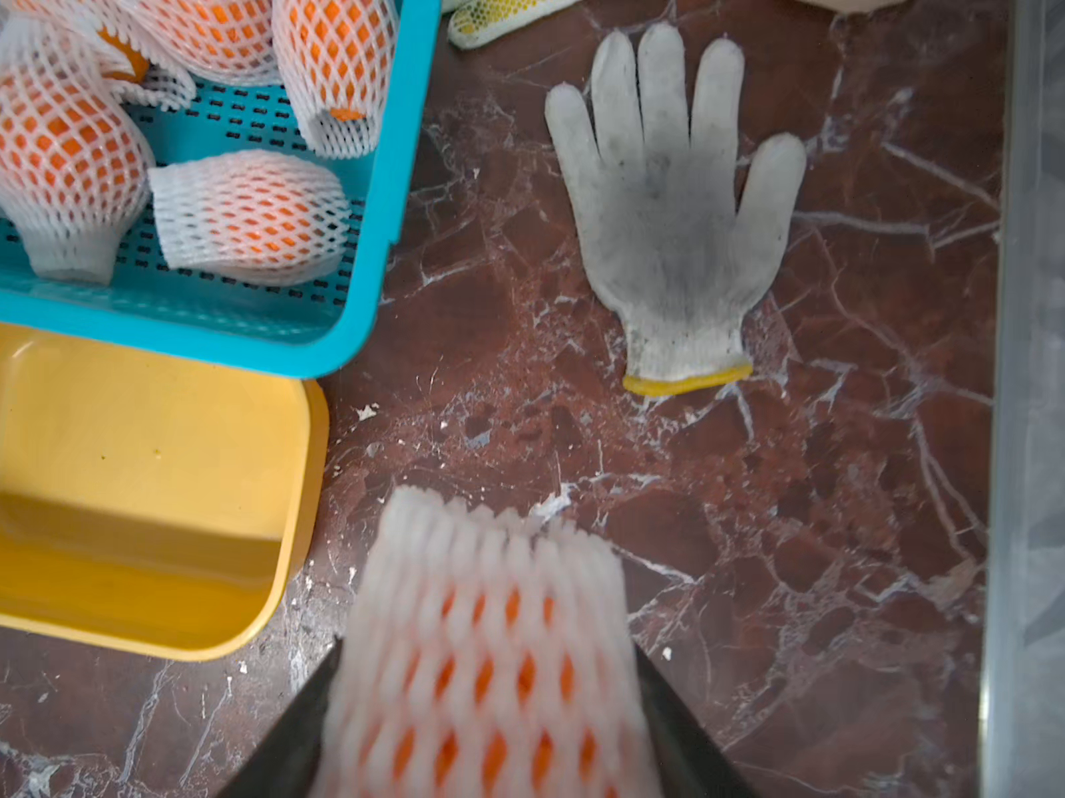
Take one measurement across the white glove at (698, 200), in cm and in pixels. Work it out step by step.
Physical span ≈ 14.7 cm
Edges: (578, 231), (803, 173)
Span in the image = √((803 - 578)² + (231 - 173)²) = 232 px
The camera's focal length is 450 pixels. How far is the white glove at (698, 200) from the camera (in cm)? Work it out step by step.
Distance = focal length × physical span / span in the image = 450 × 14.7 / 232 = 28.5 cm
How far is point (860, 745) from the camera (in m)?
0.286
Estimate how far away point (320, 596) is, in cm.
29.7
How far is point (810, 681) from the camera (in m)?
0.288
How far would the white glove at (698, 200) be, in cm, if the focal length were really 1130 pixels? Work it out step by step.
Distance = focal length × physical span / span in the image = 1130 × 14.7 / 232 = 71.6 cm
